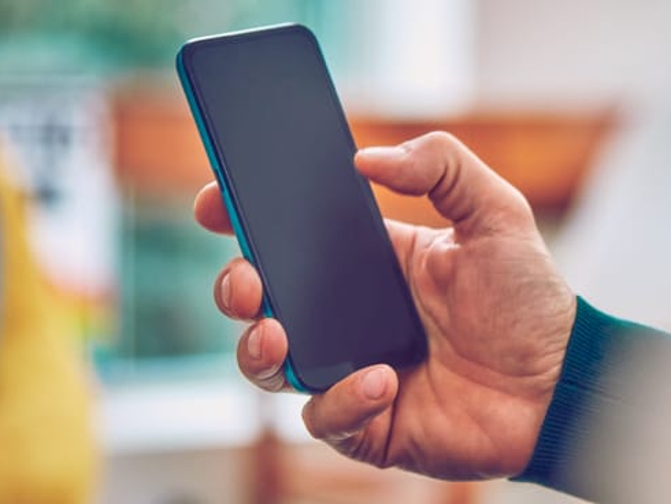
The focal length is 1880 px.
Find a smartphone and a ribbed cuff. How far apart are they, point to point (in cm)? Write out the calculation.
Smartphone: at (300, 203), depth ≈ 80.7 cm
Ribbed cuff: at (571, 396), depth ≈ 83.0 cm
Difference across the image ≈ 14.5 cm
Depth difference = 83.0 - 80.7 = 2.3 cm
Distance = sqrt(difference across the image^2 + depth difference^2) = sqrt(14.5^2 + 2.3^2) = 14.7 cm
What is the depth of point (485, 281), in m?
0.861
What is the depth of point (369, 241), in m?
0.838
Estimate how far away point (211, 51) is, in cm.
78.6
